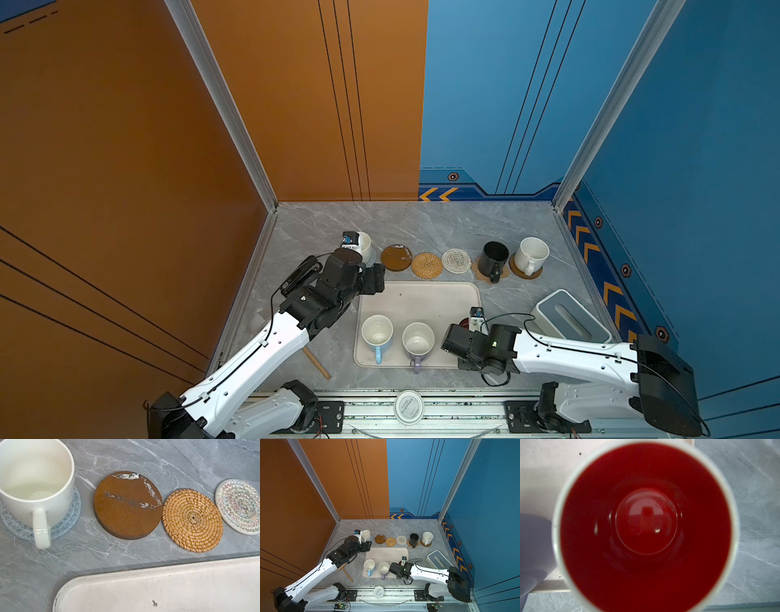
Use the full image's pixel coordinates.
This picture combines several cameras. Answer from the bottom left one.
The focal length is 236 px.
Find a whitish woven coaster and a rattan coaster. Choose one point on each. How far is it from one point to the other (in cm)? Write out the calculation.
Whitish woven coaster: pixel (243, 506), depth ≈ 42.6 cm
Rattan coaster: pixel (192, 519), depth ≈ 38.8 cm
Gap across the image ≈ 10.1 cm
Depth gap = 42.6 - 38.8 = 3.8 cm
Straight-line distance = √(gap across the image² + depth gap²) = √(10.1² + 3.8²) = 10.8 cm
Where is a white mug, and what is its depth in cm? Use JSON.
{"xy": [31, 476], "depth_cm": 30.5}
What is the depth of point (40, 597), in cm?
29.1
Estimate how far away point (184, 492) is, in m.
0.409
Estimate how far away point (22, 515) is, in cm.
25.0
